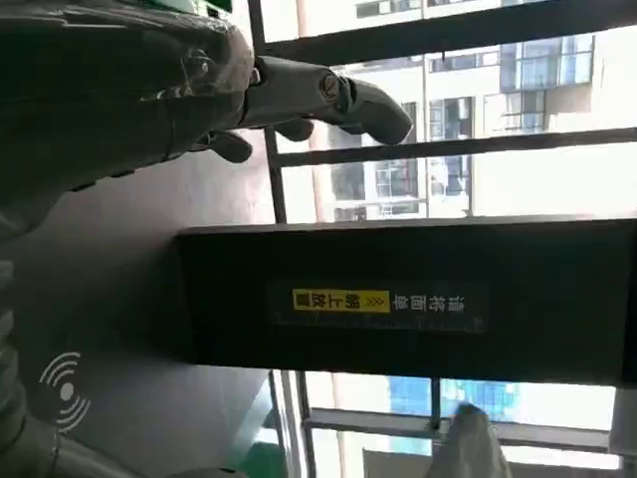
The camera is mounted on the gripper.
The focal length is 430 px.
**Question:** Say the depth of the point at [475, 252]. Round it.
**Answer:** 35 cm.

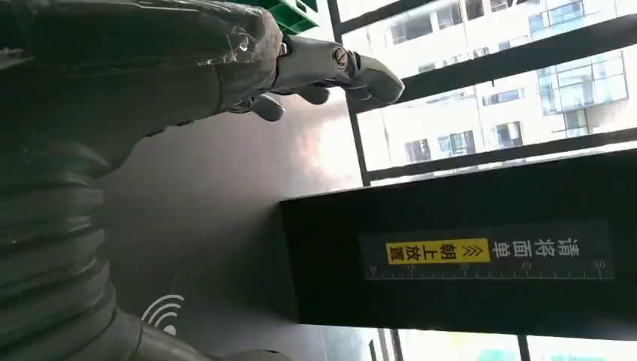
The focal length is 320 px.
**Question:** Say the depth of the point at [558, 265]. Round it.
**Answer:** 25 cm.

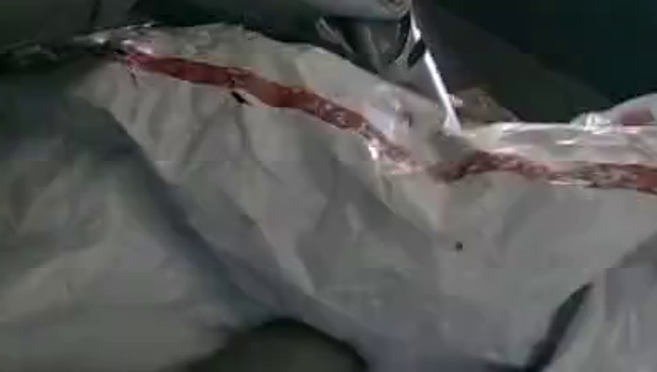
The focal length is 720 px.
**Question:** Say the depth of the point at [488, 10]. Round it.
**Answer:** 35 cm.

